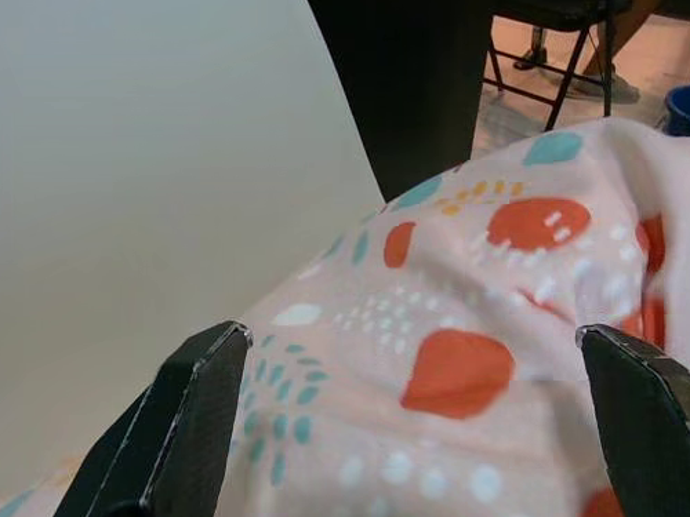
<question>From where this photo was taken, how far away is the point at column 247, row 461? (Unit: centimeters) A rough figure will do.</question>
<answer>~15cm</answer>
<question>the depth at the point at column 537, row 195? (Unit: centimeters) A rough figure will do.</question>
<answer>~19cm</answer>
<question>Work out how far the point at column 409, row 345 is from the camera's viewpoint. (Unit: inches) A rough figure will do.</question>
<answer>~7in</answer>
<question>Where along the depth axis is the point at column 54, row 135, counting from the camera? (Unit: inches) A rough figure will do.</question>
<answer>~10in</answer>
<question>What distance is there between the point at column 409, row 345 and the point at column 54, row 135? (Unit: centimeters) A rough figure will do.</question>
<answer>~20cm</answer>
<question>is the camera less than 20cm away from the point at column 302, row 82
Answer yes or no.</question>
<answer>no</answer>
